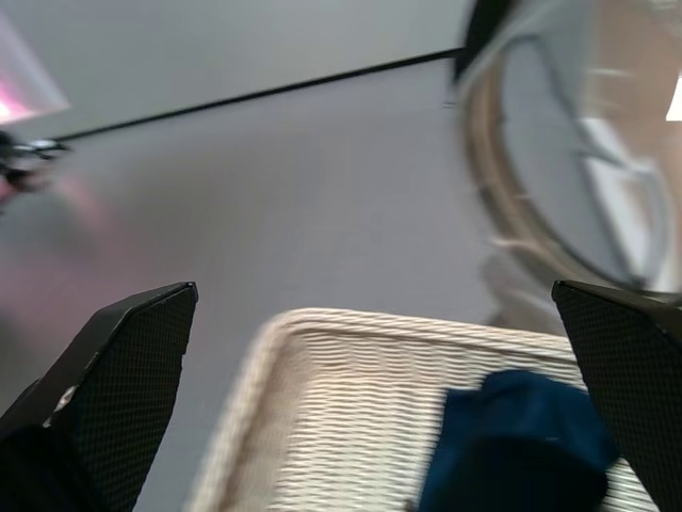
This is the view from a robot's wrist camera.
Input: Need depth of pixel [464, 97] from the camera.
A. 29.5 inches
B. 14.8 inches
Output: B
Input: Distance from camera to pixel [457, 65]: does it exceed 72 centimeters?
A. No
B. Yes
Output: A
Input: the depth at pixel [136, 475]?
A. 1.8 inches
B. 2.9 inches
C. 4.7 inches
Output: B
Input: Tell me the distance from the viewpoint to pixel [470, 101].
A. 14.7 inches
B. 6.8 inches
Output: A
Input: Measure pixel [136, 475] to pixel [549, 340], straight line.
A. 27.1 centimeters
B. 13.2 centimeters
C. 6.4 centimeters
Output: A
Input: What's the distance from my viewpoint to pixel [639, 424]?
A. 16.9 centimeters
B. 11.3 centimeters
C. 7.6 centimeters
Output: C
